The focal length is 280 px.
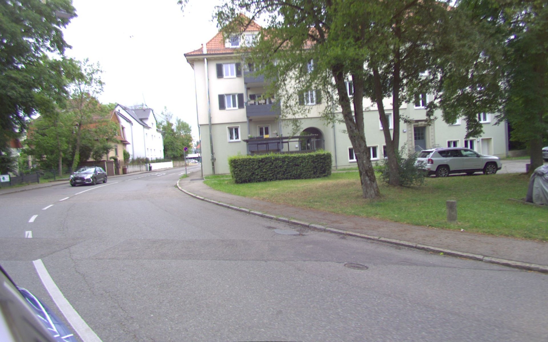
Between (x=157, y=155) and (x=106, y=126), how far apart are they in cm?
2761

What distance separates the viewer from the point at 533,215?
6780 mm

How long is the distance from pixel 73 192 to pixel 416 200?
19978 mm

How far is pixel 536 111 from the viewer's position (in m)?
10.4

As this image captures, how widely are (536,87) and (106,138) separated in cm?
3914

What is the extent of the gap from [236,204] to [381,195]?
5404mm

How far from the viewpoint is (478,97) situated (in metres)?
14.2

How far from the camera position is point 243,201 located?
38.6 feet

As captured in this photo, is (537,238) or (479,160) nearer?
(537,238)

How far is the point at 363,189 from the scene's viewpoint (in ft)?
41.4

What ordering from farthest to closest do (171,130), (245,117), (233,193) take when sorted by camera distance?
(171,130), (245,117), (233,193)

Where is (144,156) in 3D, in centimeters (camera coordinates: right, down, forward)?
(-2430, -257, 5545)

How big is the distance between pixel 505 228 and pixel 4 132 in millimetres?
28213

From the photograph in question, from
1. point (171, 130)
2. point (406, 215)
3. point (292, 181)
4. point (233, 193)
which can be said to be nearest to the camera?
point (406, 215)

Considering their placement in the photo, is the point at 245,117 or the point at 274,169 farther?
the point at 245,117

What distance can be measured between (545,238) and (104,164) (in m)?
42.7

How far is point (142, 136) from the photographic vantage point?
2174 inches

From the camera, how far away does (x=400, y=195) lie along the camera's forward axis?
1065cm

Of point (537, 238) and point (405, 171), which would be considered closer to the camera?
point (537, 238)

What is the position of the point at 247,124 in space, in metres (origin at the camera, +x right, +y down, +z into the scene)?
(-2.15, -4.25, 27.09)

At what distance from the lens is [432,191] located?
11441mm

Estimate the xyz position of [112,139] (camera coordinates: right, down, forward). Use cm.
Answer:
(-1966, -367, 3564)

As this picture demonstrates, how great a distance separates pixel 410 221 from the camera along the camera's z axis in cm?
710
